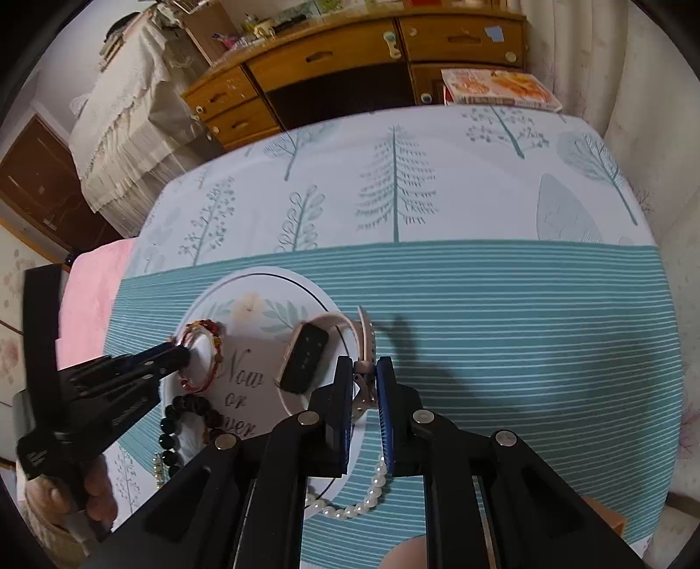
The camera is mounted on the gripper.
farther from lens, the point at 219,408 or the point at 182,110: the point at 182,110
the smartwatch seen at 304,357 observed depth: 0.15 m
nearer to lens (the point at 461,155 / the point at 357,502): the point at 357,502
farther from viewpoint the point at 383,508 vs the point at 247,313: the point at 247,313
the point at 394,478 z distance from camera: 0.12 m
